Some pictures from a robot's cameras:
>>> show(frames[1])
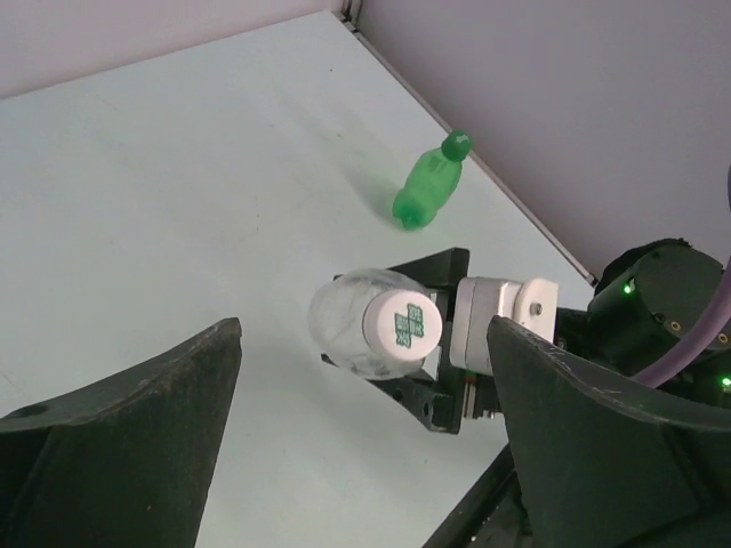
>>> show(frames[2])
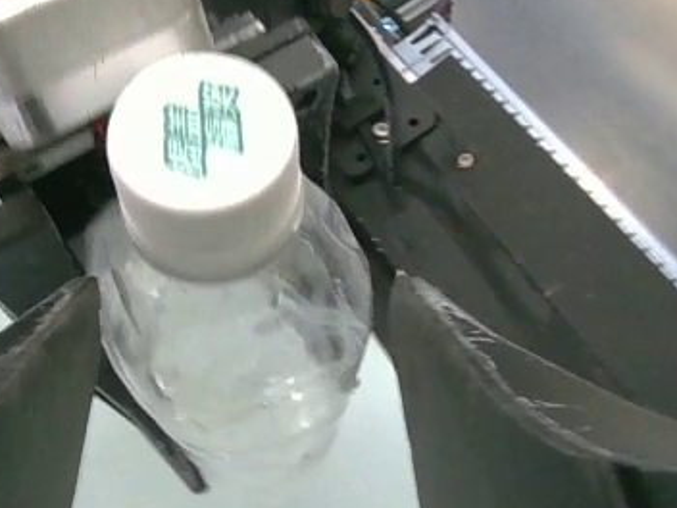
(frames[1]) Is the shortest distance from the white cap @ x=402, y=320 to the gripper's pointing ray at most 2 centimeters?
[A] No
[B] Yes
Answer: [A]
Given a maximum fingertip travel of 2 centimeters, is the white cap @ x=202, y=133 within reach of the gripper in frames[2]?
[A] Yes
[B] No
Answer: [B]
